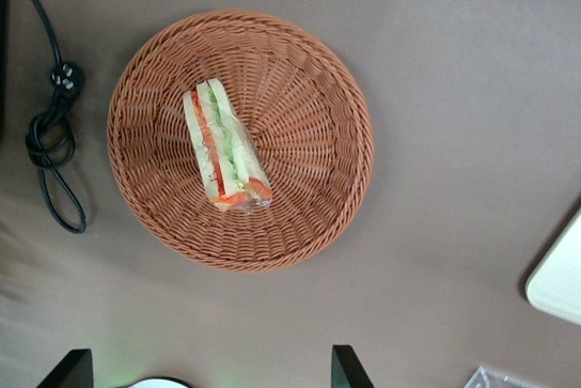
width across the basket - 29.0 centimetres
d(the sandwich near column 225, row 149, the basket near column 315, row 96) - 12.6 centimetres
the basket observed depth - 45.9 centimetres
